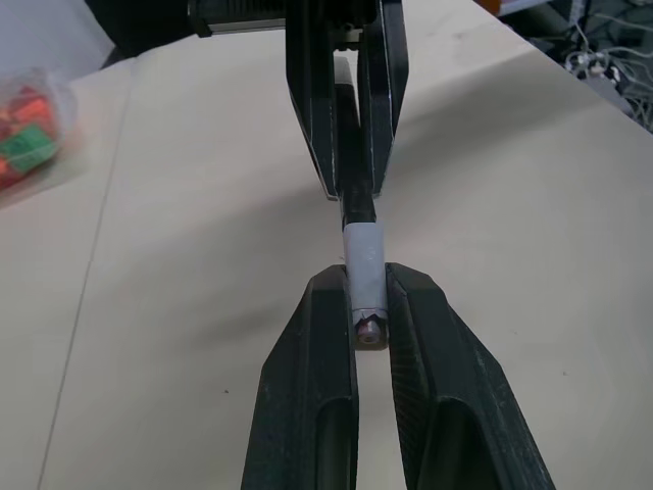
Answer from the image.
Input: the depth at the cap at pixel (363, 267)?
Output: approximately 9.4 cm
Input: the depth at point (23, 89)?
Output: approximately 44.9 cm
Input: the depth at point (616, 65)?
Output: approximately 109.5 cm
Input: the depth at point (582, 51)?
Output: approximately 113.5 cm
